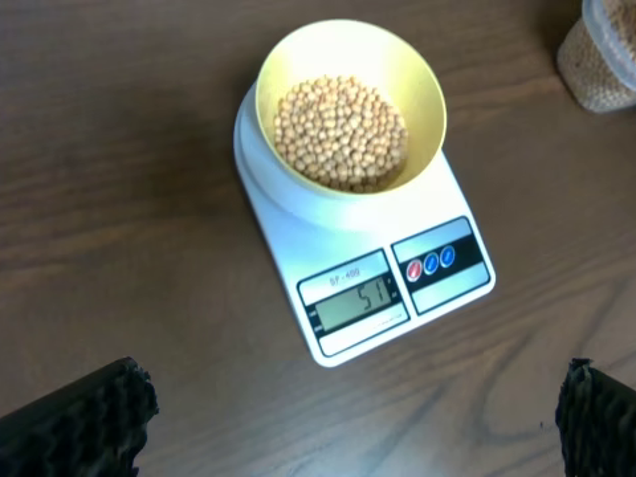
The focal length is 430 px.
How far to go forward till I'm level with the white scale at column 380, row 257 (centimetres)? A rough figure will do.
20 centimetres
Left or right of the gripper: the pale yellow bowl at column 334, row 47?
left
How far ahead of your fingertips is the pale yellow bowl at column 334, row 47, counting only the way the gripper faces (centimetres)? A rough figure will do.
24 centimetres
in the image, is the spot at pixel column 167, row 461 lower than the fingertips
yes
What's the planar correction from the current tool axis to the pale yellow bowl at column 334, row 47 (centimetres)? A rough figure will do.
2 centimetres left; 6 centimetres up
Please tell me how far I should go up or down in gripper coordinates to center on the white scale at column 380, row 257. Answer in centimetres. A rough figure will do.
7 centimetres down
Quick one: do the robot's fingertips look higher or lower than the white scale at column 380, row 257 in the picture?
lower
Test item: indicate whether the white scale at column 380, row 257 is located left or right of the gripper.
right
